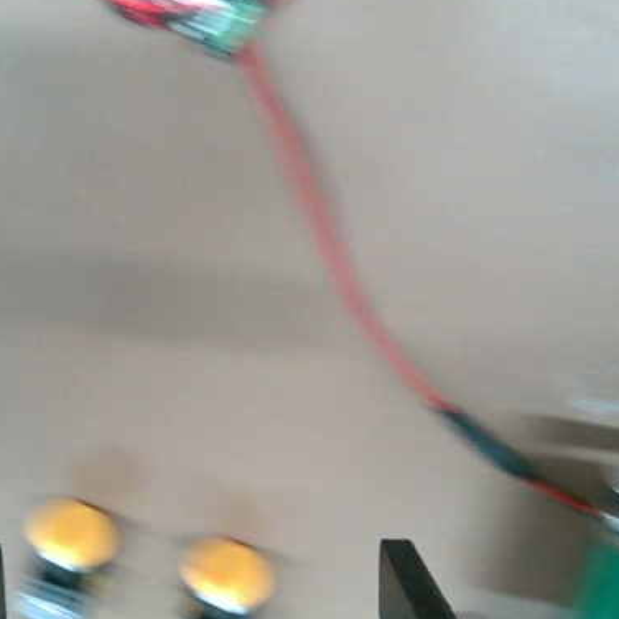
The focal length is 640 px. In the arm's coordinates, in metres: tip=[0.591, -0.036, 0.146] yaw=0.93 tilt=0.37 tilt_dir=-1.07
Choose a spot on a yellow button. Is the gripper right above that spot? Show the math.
Yellow button: at (228, 575)
Going straight down, the gripper lands at: (265, 311)
Error right in the picture ≈ -0.017 m
Error up in the picture ≈ -0.146 m
Picture right, in the arm's axes = (cos(yaw), sin(yaw)) = (cos(0.93), sin(0.93)) = (0.598, 0.802)
Picture up, in the arm's axes = (-sin(yaw), cos(yaw)) = (-0.802, 0.598)
Move = error right × picture right + error up × picture up = -0.017 × (0.598, 0.802) + (-0.146) × (-0.802, 0.598) = (0.107, -0.101) m
Goal = tip + move = (0.591, -0.036) + (0.107, -0.101) = (0.698, -0.137) m
Length of the move = √(0.107² + (-0.101)²) = 0.147 m
Lined up (within 0.02 m)? 0.147 ≥ 0.02, so no
